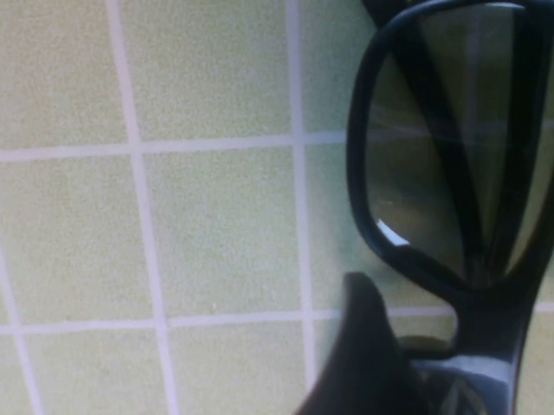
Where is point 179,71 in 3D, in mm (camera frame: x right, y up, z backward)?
(-23, 36, -128)

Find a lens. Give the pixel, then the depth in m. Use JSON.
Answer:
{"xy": [450, 155], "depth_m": 0.130}

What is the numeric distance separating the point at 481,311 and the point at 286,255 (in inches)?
2.10

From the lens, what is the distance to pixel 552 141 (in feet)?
0.426

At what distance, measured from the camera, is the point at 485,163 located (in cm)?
13.1

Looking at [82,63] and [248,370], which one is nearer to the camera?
[82,63]

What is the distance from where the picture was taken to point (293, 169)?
134mm

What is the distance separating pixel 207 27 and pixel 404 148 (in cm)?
5.6

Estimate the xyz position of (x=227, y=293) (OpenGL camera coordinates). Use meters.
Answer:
(-0.013, -0.021, -0.145)

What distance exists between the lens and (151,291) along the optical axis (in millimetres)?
145

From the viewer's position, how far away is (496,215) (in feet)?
0.441

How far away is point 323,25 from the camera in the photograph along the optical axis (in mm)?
124

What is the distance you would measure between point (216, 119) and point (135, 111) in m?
0.020

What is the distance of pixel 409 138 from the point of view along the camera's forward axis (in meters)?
0.130

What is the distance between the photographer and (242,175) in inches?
5.31

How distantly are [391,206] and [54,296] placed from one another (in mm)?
95

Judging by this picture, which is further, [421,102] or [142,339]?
[142,339]
